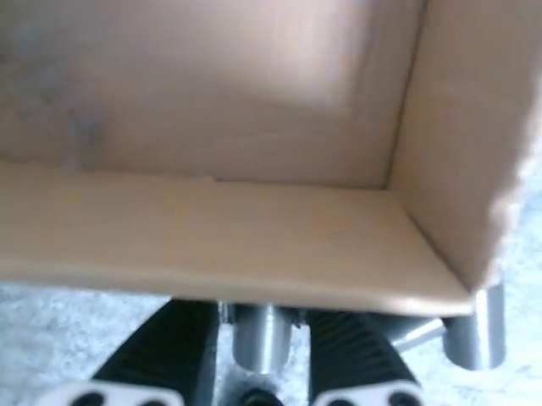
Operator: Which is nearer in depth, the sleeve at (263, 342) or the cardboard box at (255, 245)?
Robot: the cardboard box
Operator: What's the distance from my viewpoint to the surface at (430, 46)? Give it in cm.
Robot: 7.9 cm
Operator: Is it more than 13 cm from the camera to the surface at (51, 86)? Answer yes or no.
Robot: no
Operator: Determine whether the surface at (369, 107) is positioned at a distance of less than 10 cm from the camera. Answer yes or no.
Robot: yes
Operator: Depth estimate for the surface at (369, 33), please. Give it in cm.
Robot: 8.1 cm
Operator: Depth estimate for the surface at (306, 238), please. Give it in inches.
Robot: 2.7 in
